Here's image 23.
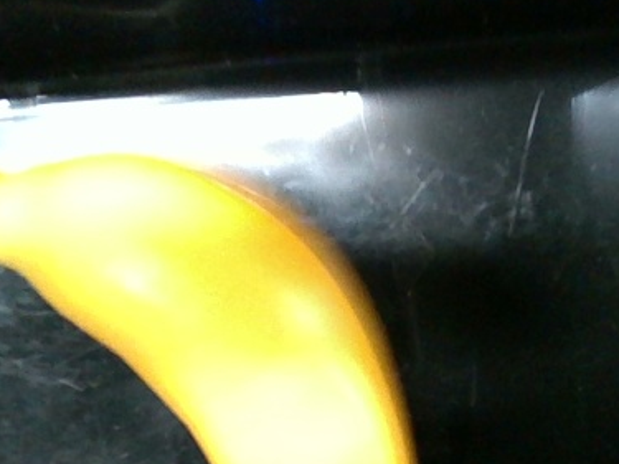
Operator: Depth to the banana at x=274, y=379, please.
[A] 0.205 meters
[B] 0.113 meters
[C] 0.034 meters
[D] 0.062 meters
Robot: [B]
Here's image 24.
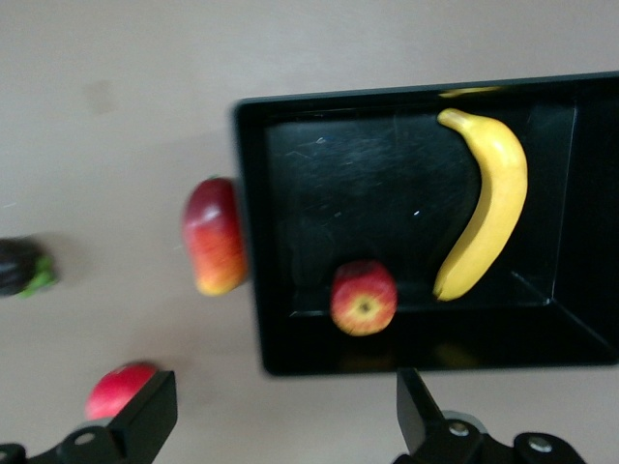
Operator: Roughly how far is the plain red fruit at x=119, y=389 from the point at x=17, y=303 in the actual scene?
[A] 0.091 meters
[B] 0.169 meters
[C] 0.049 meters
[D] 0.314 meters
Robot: [B]
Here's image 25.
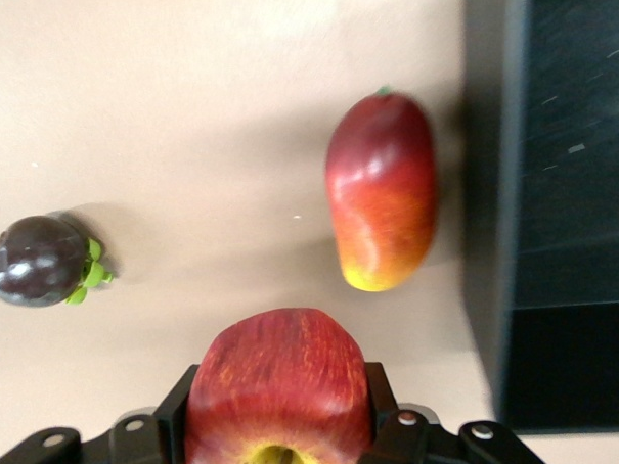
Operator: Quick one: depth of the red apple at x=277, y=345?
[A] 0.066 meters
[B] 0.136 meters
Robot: [B]
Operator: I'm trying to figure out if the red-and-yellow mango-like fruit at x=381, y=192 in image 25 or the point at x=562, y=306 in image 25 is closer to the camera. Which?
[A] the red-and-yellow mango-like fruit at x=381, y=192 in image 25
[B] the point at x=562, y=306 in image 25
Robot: [A]
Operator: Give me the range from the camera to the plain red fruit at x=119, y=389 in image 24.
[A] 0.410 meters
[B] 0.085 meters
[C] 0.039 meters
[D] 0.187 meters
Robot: [A]
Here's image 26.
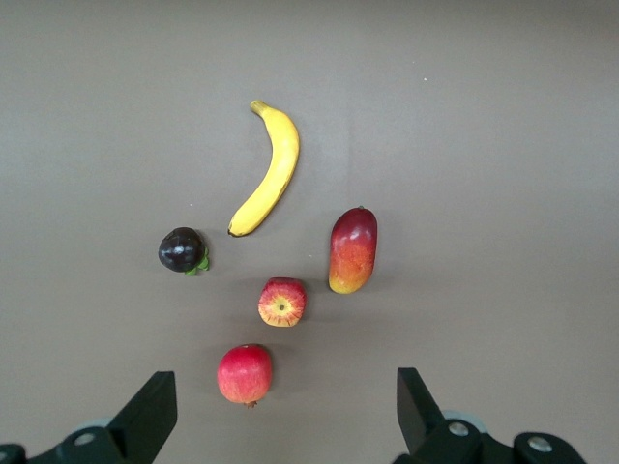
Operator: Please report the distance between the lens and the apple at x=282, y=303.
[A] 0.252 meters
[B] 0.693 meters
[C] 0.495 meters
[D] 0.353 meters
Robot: [C]
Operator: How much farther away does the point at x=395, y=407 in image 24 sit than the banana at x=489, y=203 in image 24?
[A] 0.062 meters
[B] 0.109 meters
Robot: [B]
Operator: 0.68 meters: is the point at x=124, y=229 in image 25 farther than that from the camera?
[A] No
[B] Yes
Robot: [A]
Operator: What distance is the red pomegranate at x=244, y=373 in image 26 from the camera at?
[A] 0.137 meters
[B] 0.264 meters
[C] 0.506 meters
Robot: [C]
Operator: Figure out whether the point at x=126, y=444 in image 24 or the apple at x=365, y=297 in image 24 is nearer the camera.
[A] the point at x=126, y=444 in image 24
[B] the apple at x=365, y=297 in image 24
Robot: [A]
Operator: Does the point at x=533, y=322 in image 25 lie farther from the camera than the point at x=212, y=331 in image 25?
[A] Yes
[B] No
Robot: [B]
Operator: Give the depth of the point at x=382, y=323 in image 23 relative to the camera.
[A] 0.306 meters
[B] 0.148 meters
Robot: [B]
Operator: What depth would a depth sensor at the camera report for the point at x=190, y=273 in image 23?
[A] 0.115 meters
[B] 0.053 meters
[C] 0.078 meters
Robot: [A]
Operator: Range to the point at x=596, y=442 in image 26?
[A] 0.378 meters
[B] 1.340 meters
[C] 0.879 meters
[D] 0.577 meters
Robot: [D]
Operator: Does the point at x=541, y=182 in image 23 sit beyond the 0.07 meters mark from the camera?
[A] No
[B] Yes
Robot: [B]
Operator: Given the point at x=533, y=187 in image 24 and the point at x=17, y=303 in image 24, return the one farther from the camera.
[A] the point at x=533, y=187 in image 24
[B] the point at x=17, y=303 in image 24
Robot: [B]
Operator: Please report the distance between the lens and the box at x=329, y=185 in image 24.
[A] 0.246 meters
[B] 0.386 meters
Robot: [B]
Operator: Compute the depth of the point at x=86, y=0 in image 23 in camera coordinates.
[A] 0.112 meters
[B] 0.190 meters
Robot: [A]
